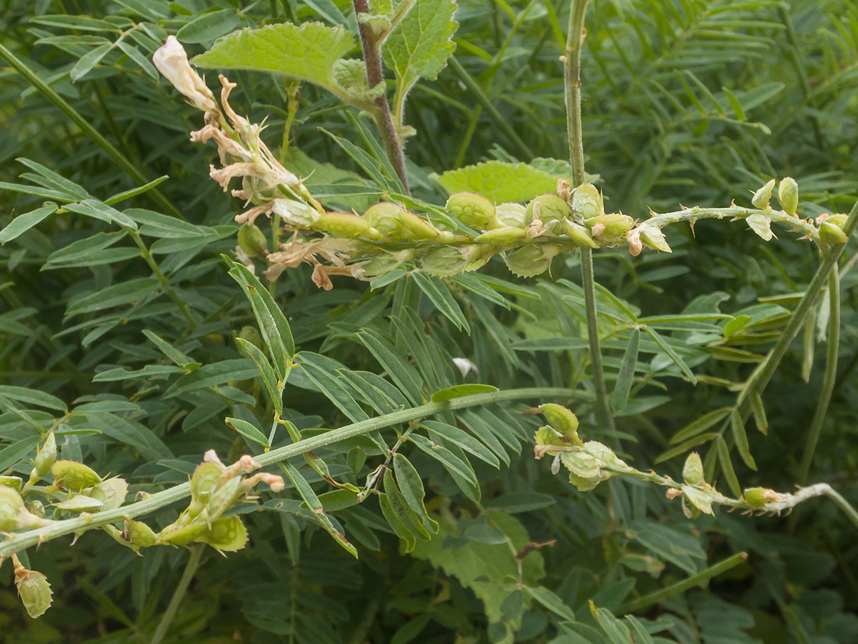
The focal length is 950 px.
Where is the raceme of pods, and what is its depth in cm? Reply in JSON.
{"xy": [432, 232], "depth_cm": 11.7}
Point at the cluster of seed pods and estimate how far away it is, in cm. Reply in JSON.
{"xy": [458, 239], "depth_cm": 12.0}
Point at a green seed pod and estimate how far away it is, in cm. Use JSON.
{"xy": [345, 226], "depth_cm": 11.4}
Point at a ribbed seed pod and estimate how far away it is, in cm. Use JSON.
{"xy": [473, 210], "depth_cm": 12.1}
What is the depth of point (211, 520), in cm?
10.8
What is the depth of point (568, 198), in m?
0.121
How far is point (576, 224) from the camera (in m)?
0.118
